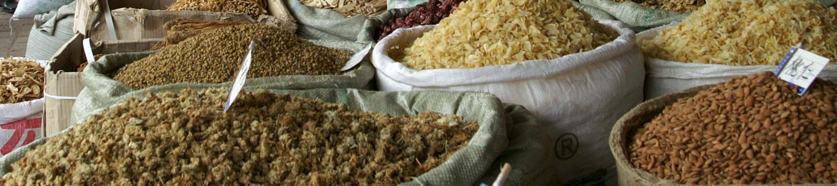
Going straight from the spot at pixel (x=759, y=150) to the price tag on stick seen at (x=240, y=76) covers 0.91 meters.
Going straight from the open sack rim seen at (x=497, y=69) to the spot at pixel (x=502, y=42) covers 0.11 meters.
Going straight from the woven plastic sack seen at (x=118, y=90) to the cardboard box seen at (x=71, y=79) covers 0.25 meters.
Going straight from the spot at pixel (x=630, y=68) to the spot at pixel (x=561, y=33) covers 0.17 meters.
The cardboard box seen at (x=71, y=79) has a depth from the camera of 2.29 meters.
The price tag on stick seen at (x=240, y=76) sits 1.67 meters from the camera.
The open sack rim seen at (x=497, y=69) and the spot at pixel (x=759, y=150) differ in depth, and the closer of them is the spot at pixel (x=759, y=150).
